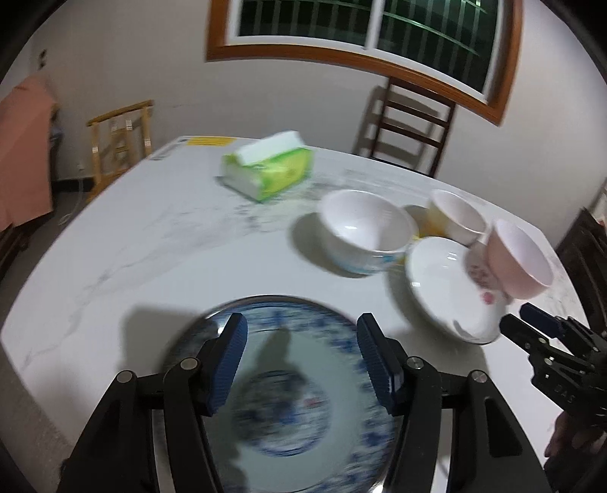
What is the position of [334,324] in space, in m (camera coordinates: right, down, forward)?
(0.028, 0.060, 0.201)

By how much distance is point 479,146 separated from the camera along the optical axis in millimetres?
864

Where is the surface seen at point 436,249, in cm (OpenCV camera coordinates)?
(19.3, -1.2, 29.7)

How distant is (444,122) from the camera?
2.522 feet

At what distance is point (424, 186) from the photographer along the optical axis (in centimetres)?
49.4

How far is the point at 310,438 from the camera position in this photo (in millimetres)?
143

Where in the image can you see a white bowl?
(455, 216)

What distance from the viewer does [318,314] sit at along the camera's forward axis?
20.3 cm

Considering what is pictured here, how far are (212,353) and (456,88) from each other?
1280 millimetres

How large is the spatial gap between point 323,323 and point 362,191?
0.597 feet

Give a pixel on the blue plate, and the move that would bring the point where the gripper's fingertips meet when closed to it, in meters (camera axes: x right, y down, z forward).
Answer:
(296,410), offset (-0.005, 0.088, 0.028)

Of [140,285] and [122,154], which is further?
[122,154]

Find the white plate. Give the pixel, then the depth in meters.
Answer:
[440, 281], 0.284 meters

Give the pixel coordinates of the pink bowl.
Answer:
(520, 258)

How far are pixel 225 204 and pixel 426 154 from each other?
1.101 m

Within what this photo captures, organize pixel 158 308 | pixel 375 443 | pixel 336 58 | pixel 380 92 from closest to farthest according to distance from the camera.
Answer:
pixel 375 443, pixel 158 308, pixel 336 58, pixel 380 92

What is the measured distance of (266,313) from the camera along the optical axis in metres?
0.200

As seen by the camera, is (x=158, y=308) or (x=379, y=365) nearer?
(x=379, y=365)

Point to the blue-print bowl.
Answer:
(364, 231)

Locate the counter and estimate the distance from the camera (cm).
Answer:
(152, 243), 26.9 cm

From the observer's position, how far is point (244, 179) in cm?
33.8

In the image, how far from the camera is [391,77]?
0.699m

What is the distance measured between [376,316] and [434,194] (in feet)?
0.777
